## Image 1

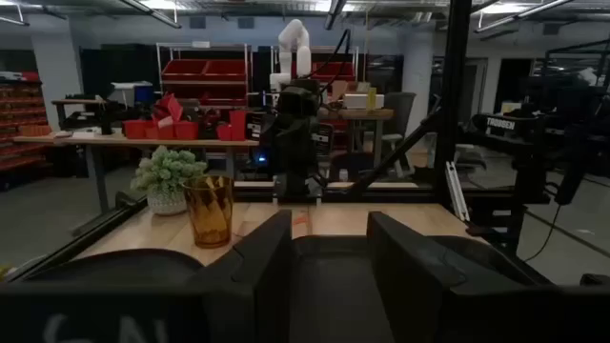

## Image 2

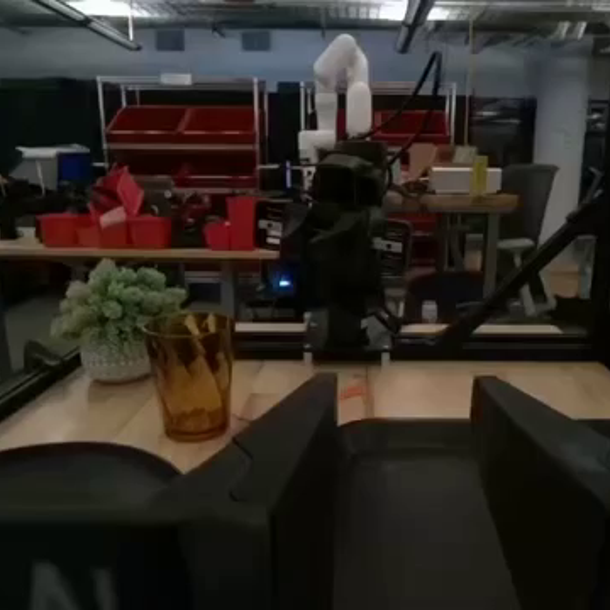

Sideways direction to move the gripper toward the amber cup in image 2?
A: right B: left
B

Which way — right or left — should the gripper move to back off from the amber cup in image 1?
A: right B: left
A

